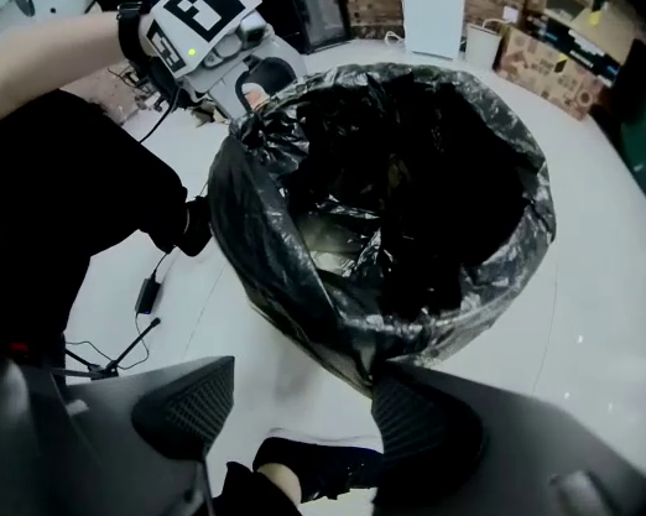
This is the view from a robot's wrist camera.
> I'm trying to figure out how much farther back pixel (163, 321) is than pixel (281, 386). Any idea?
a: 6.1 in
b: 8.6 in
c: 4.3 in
c
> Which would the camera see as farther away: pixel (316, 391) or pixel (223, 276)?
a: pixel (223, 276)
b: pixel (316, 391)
a
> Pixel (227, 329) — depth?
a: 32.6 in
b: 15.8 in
b
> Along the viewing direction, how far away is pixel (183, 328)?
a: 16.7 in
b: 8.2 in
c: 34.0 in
a
